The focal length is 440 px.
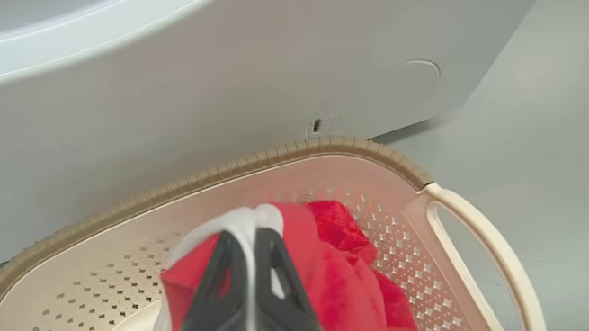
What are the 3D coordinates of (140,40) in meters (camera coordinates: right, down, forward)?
(-0.061, -0.049, 0.174)

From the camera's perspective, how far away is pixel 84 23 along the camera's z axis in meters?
0.16

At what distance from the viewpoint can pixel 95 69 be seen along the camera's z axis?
180 mm

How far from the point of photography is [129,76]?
0.19 metres

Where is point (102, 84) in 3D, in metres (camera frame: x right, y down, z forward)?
(-0.084, -0.035, 0.191)

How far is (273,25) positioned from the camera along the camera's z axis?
20.0cm

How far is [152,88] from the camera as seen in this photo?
0.677 ft

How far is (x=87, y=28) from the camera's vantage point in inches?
6.40

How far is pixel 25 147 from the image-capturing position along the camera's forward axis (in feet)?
0.70

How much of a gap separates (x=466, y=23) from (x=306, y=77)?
0.315 feet

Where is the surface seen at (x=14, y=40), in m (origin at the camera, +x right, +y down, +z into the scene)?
(-0.103, -0.046, 0.157)

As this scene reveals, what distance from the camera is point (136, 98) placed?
209 mm

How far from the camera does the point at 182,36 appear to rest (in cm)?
18.2

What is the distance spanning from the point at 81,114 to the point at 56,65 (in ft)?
0.13

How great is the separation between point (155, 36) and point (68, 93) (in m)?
0.05
